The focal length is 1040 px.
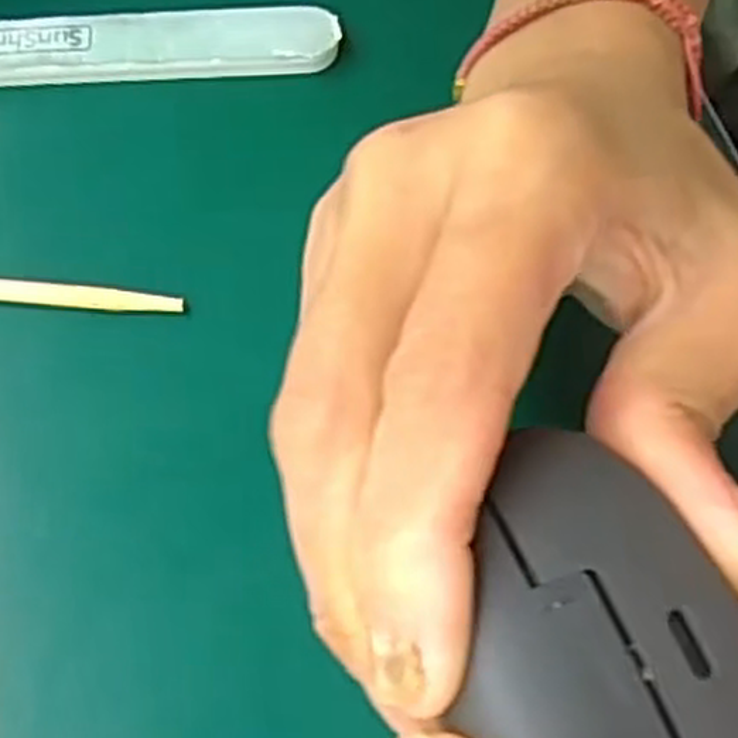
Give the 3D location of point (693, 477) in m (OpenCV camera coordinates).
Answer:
(0.045, 0.015, 0.162)

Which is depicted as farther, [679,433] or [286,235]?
[286,235]

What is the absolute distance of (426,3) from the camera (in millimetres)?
302

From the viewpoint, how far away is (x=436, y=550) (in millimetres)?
141

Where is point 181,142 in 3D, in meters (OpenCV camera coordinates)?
(-0.051, -0.062, 0.274)

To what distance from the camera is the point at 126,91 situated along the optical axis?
28.1 cm

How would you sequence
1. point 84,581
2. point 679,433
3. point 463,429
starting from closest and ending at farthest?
1. point 463,429
2. point 679,433
3. point 84,581

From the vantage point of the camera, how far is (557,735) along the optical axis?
0.472ft

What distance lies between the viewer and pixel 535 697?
0.476ft

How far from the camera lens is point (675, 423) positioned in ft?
0.551

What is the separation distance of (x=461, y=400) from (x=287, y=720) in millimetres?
106

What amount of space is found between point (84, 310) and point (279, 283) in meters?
0.049

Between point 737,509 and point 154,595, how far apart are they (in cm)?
12.3

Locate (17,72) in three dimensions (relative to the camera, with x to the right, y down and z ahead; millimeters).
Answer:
(-98, -83, 273)

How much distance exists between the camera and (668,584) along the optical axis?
0.153 meters

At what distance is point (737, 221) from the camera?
0.602 ft

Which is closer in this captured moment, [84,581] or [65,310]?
[84,581]

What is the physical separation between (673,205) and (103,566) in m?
0.138

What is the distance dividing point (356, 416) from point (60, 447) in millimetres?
111

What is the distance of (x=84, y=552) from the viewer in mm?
230

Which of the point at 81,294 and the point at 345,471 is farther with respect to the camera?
the point at 81,294

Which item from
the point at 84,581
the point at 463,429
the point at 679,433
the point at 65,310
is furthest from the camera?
the point at 65,310

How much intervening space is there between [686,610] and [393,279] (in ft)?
0.194
